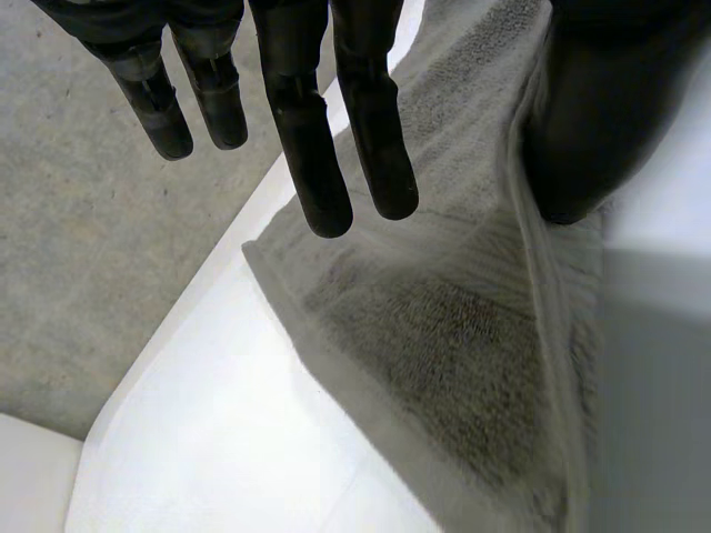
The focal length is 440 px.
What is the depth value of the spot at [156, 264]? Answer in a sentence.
Its depth is about 0.629 m.
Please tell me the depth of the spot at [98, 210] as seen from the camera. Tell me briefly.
0.586 m.
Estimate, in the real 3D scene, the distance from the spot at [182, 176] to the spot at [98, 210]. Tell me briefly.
Looks like 0.120 m.
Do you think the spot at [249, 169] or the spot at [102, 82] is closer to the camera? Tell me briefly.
the spot at [102, 82]
